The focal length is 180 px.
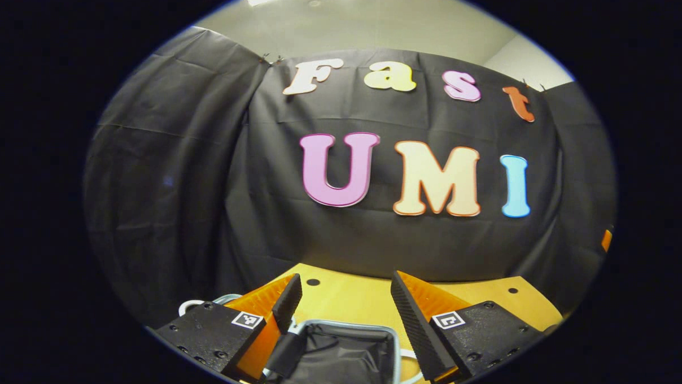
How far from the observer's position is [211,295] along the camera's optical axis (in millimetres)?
569

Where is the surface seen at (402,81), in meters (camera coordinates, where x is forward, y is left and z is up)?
(0.560, -0.236, 0.500)

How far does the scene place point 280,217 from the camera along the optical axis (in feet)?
2.546

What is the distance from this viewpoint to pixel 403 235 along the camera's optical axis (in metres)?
0.619

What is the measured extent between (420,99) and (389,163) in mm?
320

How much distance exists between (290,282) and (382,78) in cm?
79.0

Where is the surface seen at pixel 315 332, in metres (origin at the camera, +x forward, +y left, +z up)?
(0.276, 0.059, -0.346)

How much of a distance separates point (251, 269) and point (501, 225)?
1190mm

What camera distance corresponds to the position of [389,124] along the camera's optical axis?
0.602 m

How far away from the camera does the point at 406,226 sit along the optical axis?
0.615 meters

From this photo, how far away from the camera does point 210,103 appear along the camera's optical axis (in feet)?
1.817

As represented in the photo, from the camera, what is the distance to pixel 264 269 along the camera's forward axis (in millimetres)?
775

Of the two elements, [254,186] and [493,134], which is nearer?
[493,134]

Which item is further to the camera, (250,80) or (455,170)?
(250,80)

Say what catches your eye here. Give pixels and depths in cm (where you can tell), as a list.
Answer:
- yellow wooden counter (359, 299): 48.6 cm
- suitcase (339, 360)

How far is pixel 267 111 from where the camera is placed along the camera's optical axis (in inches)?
29.71

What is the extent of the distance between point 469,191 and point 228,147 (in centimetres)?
104.4

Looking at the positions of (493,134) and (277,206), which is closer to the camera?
(493,134)
